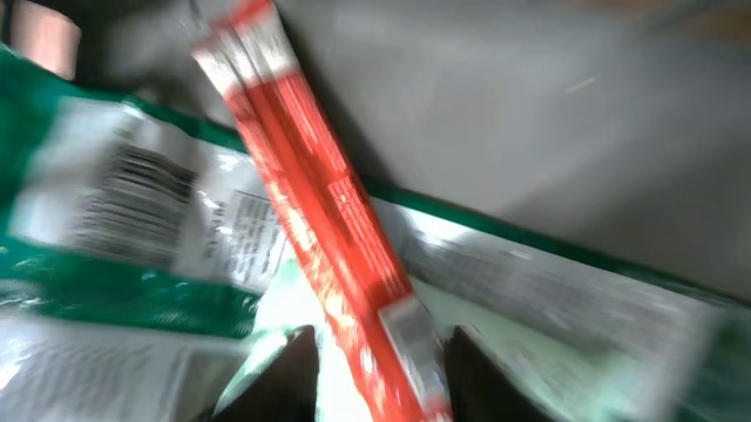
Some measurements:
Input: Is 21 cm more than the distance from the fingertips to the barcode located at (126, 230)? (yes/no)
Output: yes
